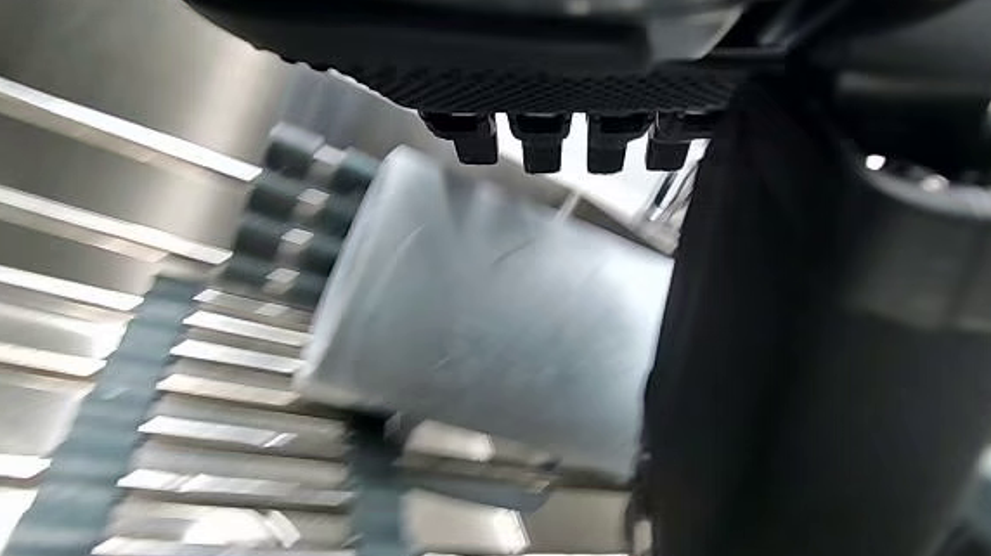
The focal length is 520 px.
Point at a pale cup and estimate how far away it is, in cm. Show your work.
Pixel: (484, 326)
Opposite edges: (462, 428), (523, 198)
Size in the image = √((523 - 462)² + (428 - 198)²) = 238 px
Physical size ≈ 7.4 cm
Distance from the camera = focal length · physical size / size in the image = 520 · 7.4 / 238 = 16.2 cm
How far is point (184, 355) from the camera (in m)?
0.113
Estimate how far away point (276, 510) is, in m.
0.122
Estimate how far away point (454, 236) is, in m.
0.159
